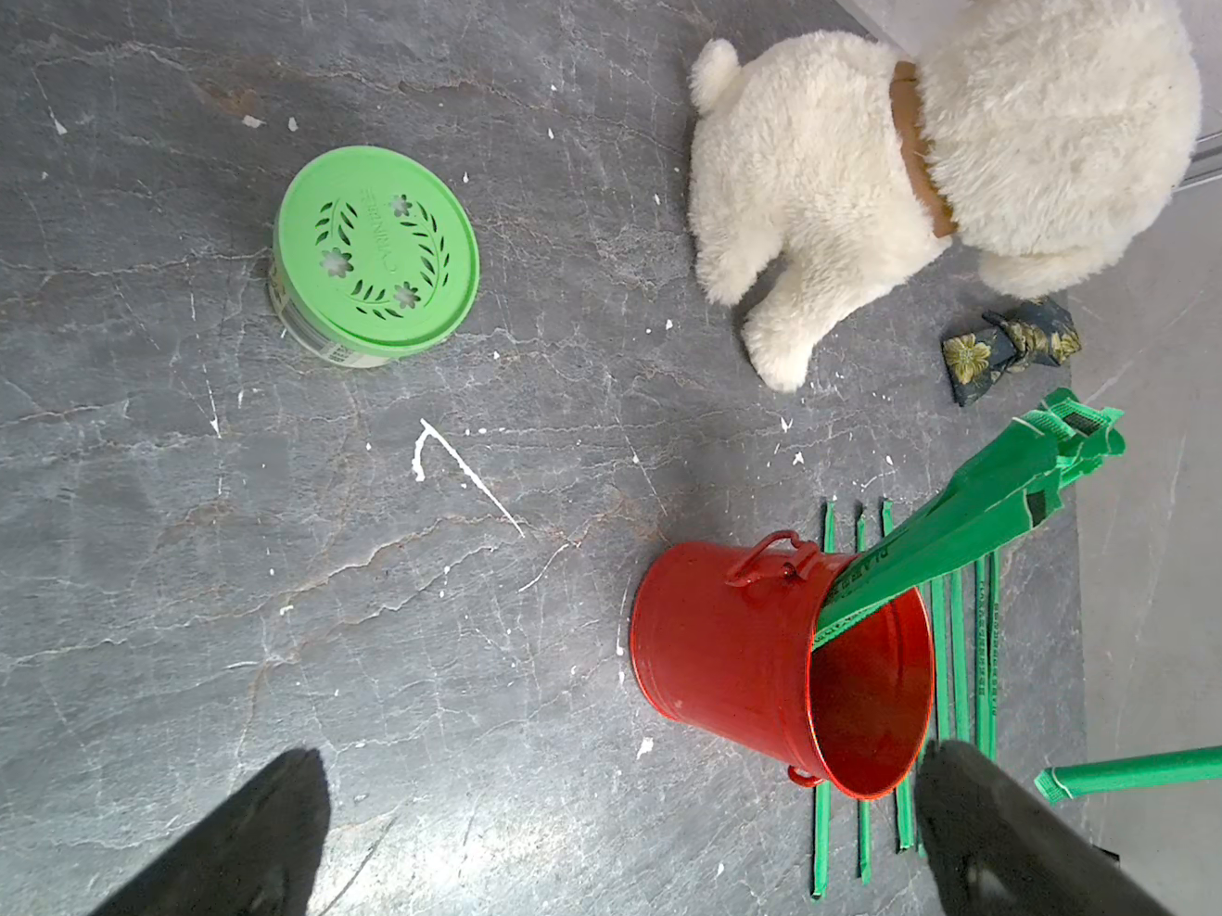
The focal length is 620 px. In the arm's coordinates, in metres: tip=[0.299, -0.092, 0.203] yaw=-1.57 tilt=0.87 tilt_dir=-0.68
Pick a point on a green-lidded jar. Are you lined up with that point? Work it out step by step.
Green-lidded jar: at (375, 257)
Where the gripper would land, going straight down: (342, 644)
Error right in the image ≈ -0.010 m, after correcting for the viewing angle (in raw pixels, the point is right of the landing spot)
Error up in the image ≈ 0.127 m
Image right, in the arm's axes = (cos(yaw), sin(yaw)) = (cos(-1.57), sin(-1.57)) = (0.001, -1.000)
Image up, in the arm's axes = (-sin(yaw), cos(yaw)) = (1.000, 0.001)
Move = error right × image right + error up × image up = -0.010 × (0.001, -1.000) + 0.127 × (1.000, 0.001) = (0.127, 0.010) m
Goal = tip + move = (0.299, -0.092) + (0.127, 0.010) = (0.426, -0.082) m
Length of the move = √(0.127² + 0.010²) = 0.127 m
Lined up (within 0.02 m)? 0.127 ≥ 0.02, so no
